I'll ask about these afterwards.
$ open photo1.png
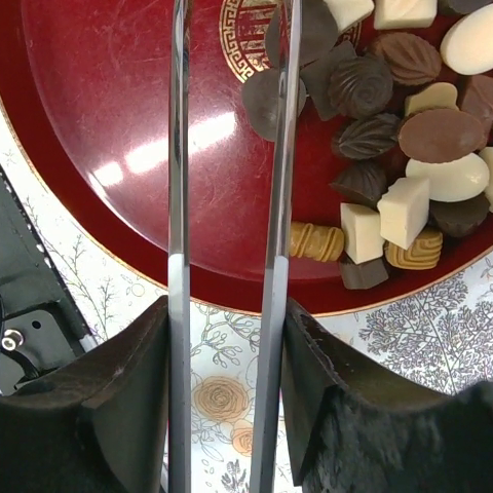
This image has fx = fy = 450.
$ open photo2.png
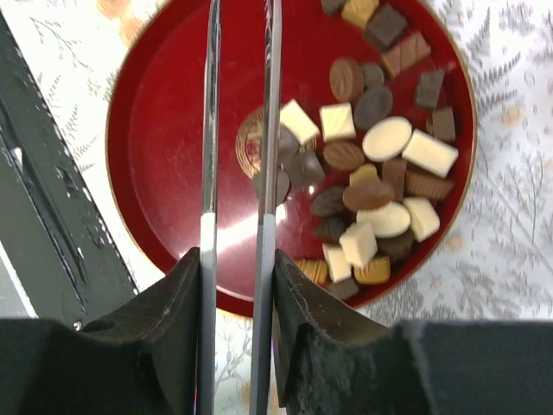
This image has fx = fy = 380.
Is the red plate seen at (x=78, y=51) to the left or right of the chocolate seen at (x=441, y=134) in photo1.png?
left
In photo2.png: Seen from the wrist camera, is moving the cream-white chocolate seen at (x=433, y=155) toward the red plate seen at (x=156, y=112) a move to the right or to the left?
left
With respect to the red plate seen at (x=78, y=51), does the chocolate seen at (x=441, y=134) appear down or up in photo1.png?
down
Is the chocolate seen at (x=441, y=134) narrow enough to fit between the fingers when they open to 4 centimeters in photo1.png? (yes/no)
yes
